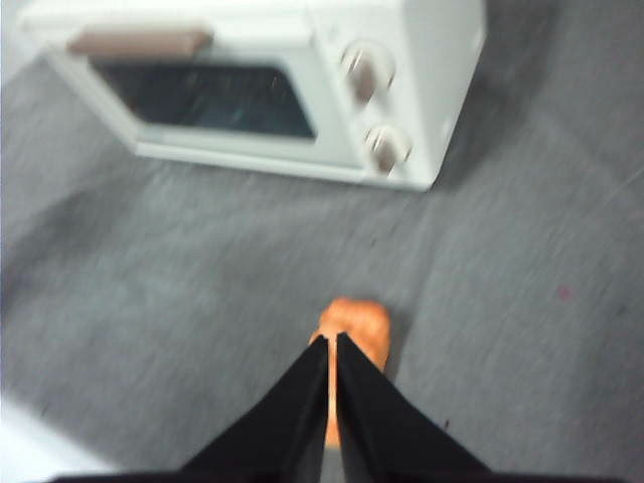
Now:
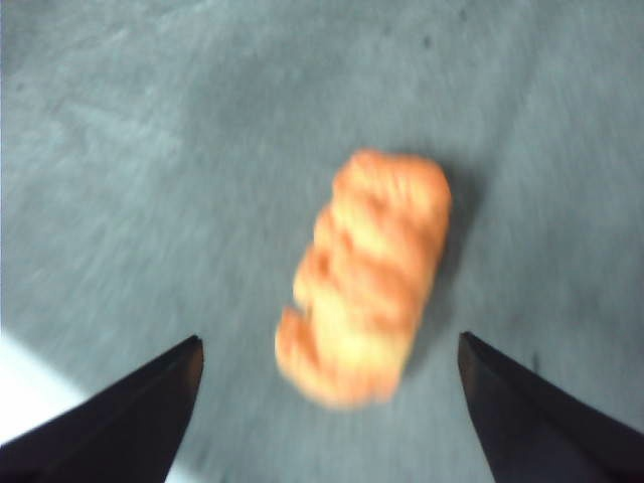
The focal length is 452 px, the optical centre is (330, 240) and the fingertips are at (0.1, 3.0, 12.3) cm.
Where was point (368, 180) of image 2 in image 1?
[342, 314]
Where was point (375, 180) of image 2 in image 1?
[346, 314]
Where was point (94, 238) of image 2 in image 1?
[147, 360]
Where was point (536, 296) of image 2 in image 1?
[444, 384]
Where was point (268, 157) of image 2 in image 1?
[276, 305]
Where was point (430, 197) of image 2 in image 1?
[378, 323]
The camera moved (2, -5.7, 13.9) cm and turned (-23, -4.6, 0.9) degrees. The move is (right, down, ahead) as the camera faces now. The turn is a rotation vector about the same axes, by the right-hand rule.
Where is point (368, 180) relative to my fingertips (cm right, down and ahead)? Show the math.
Same point in image 1: (342, 314)
Lens distortion: small
Without the rotation = (342, 314) rotated by (23, 4.6, -0.9) degrees = (379, 129)
Parallax in y = 129 - 180 = -51 px
Pixels from centre = 129 - 240 = -111 px
Depth = (focal length · move down - pixels from centre · move ahead) / parallax = (452 · (-5.7) - (-111) · 13.9) / (-51) = (-2576.4 - (-1542.9)) / (-51) = -1033.5 / (-51) = 20.3 cm
Right of the camera = (x - centre x) · depth / focal length = (368 - 330) · 20.3 / 452 = 1.7 cm
Down from the camera = (y - centre y) · depth / focal length = (180 - 240) · 20.3 / 452 = -2.7 cm
From the fingertips = (right, down, depth) - fingertips = (1.7, -2.7, 20.3) - (0.1, 3.0, 12.3) = (1.6, -5.7, 8.0) cm
Between the fingers? no
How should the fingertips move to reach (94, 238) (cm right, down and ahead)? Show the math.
Same point in image 1: (147, 360)
Lens distortion: small
Without the rotation = (147, 360) rotated by (23, 4.6, -0.9) degrees = (193, 177)
Parallax in x = 193 - 94 = 99 px
Pixels from centre = 193 - 330 = -137 px
Depth = (focal length · move right - pixels from centre · move ahead) / parallax = (452 · 2 - (-137) · 13.9) / 99 = (904 - (-1904.3)) / 99 = 2808.3 / 99 = 28.4 cm
Right of the camera ≈ -14.7 cm
Down from the camera ≈ -0.1 cm
From the fingertips = (right, down, depth) - fingertips = (-14.7, -0.1, 28.4) - (0.1, 3.0, 12.3) = (-14.8, -3.1, 16.1) cm
Between the fingers? no
